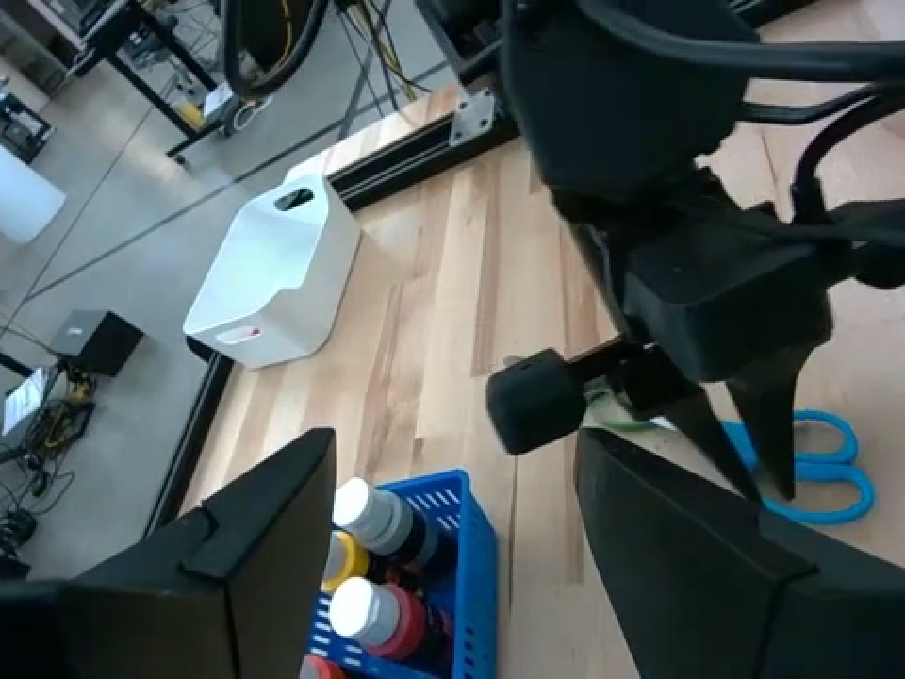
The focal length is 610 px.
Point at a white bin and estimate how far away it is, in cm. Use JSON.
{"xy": [266, 308], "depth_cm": 55.8}
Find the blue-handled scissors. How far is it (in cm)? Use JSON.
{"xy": [822, 468], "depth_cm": 28.8}
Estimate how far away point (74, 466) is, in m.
2.95
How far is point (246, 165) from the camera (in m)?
3.84
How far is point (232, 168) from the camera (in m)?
3.94
